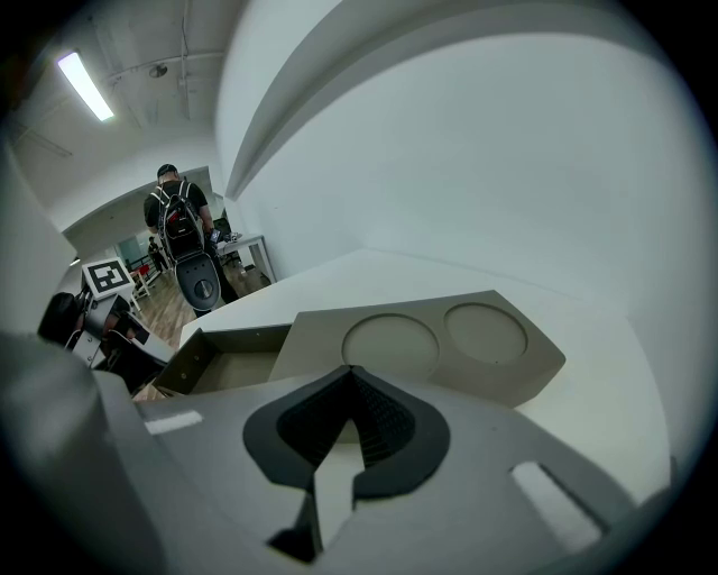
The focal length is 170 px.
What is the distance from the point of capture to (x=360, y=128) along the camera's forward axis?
1.398 ft

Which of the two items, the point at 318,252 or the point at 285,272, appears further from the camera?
the point at 285,272

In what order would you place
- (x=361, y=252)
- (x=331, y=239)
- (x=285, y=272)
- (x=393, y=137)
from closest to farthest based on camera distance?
(x=393, y=137) < (x=361, y=252) < (x=331, y=239) < (x=285, y=272)

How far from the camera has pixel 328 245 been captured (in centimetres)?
81.5

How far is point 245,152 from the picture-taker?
100.3 cm

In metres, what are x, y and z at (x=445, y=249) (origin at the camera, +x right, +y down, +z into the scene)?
(0.231, -0.092, 0.413)

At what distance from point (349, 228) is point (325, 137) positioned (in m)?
0.386

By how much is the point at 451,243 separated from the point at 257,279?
9.763 feet

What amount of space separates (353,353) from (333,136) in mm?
723

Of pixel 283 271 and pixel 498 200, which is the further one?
pixel 283 271

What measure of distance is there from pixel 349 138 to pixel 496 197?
1.604 feet

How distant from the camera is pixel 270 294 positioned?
1.269ft

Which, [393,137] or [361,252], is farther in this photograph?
[361,252]

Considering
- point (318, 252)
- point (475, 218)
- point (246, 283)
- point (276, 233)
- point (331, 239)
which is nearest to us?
point (475, 218)

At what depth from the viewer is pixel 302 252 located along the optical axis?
107.2 centimetres

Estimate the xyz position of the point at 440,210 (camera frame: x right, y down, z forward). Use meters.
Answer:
(0.206, -0.187, 0.383)

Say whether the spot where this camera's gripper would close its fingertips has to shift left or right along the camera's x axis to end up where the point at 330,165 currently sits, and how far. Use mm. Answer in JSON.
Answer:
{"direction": "left", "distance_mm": 104}

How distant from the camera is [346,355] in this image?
0.146 meters

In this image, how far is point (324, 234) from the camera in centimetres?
80.2

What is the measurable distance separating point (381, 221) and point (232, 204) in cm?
355.2

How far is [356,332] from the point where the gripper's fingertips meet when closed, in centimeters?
5.6

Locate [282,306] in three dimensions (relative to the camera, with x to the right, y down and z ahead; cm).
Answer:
(-15.9, 4.4, 33.5)

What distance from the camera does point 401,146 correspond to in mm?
374

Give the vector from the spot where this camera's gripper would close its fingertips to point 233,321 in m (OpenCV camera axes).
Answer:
(-0.252, 0.024, 0.196)

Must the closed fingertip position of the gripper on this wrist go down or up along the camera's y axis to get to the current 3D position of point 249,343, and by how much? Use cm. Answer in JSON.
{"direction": "down", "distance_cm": 2.8}

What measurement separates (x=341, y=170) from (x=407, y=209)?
314 millimetres

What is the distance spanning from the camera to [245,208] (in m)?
2.074
